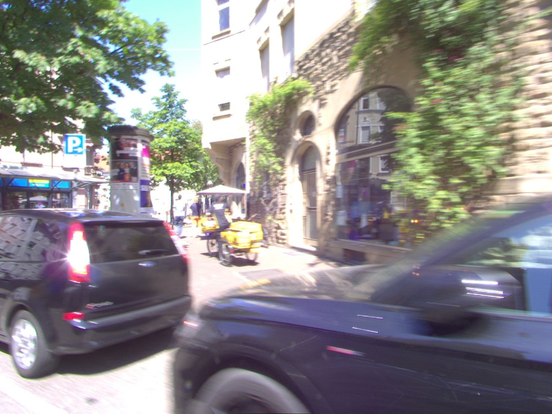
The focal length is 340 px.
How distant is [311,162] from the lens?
10480mm

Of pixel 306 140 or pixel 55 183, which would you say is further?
pixel 55 183

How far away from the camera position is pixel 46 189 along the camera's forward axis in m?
15.6

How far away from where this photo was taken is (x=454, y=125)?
4.84m

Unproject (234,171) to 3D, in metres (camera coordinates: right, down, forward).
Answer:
(-2.05, -1.71, 16.94)

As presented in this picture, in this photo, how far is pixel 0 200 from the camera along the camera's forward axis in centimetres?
1427

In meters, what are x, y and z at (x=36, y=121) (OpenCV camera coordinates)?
(-5.47, -1.88, 7.78)

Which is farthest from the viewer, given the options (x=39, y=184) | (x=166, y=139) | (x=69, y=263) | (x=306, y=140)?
(x=166, y=139)

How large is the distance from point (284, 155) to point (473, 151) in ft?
23.6

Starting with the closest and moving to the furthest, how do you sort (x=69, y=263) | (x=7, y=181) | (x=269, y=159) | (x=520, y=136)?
(x=69, y=263) → (x=520, y=136) → (x=269, y=159) → (x=7, y=181)

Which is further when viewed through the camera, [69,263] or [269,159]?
[269,159]

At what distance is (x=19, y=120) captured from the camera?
9088 millimetres

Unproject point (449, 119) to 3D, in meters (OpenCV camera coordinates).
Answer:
(2.52, -1.23, 4.94)

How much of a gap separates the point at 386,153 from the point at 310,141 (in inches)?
128

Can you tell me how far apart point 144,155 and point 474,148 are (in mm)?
10228

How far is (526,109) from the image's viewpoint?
465 cm

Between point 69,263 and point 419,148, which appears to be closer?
point 69,263

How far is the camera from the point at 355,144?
995cm

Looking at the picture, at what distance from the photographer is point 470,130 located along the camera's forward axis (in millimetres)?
5294

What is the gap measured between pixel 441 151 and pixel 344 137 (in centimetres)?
436

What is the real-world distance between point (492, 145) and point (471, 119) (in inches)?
19.4

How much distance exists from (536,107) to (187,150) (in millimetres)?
23887

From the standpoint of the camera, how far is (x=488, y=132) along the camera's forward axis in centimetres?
456
